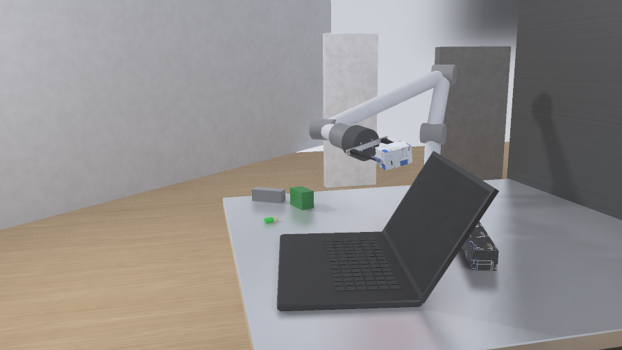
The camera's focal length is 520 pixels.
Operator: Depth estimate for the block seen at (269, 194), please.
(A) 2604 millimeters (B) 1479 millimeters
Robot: B
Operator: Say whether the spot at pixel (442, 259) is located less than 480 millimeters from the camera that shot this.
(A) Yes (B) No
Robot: B
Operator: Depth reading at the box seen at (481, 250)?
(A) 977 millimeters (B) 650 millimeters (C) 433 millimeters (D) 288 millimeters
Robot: A
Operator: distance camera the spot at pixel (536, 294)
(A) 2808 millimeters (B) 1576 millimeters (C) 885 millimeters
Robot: C
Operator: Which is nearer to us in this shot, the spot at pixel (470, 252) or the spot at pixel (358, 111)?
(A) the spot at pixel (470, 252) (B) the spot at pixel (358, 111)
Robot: A
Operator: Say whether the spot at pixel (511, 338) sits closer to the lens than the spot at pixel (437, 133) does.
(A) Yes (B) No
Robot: A
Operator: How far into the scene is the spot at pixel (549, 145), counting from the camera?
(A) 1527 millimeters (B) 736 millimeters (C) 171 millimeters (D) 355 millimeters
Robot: A
